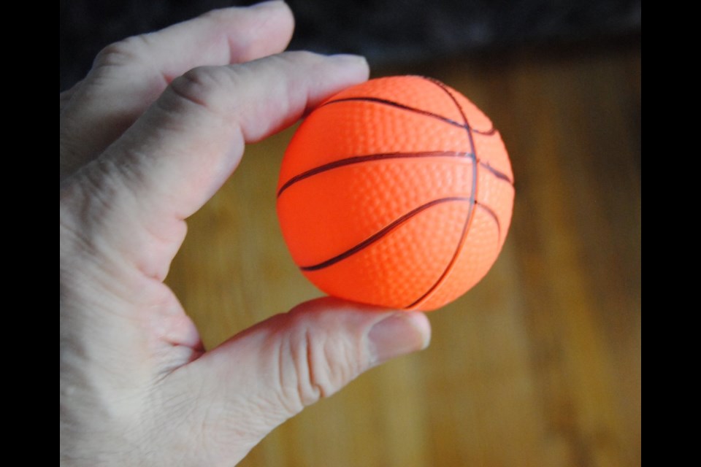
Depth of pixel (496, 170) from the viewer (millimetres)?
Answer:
The depth of pixel (496, 170) is 244 mm.
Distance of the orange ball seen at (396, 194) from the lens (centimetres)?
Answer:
The orange ball seen at (396, 194) is at a depth of 23.2 cm.
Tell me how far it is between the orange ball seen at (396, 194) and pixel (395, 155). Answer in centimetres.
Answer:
Taking depth into account, the orange ball seen at (396, 194) and pixel (395, 155) are 1.0 cm apart.
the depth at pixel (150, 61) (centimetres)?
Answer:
The camera sees pixel (150, 61) at a depth of 27.6 cm.
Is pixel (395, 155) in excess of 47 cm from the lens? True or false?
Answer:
false
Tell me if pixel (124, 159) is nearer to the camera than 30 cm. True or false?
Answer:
true
